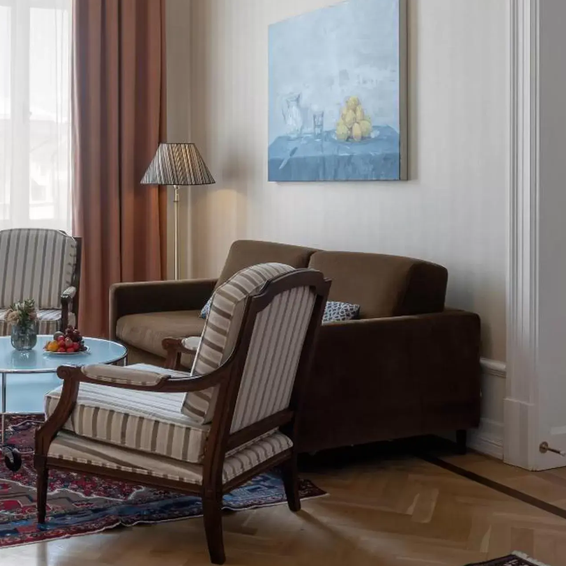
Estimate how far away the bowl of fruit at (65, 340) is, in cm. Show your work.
Edge pixels: (43, 347), (87, 347)
Actual span ≈ 19.3 cm
Apparent span = 87 − 43 = 44 px
Focal length ≈ 960 px
Distance = focal length × actual span / apparent span = 960 × 19.3 / 44 = 421.1 cm
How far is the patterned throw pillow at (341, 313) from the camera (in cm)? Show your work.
Edge pixels: (323, 313), (359, 316)
Actual span ≈ 15.5 cm
Apparent span = √((359 − 323)² + (316 − 313)²) = 36 px
Distance = focal length × actual span / apparent span = 960 × 15.5 / 36 = 413.3 cm
